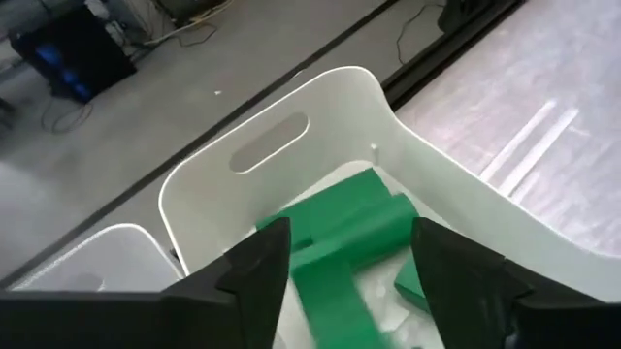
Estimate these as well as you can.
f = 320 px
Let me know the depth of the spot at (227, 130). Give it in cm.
approximately 163.3 centimetres

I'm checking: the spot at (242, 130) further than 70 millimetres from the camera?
yes

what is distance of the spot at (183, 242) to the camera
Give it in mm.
approximately 149 millimetres

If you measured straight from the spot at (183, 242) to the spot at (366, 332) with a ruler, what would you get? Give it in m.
approximately 0.101 metres

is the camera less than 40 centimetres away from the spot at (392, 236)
yes

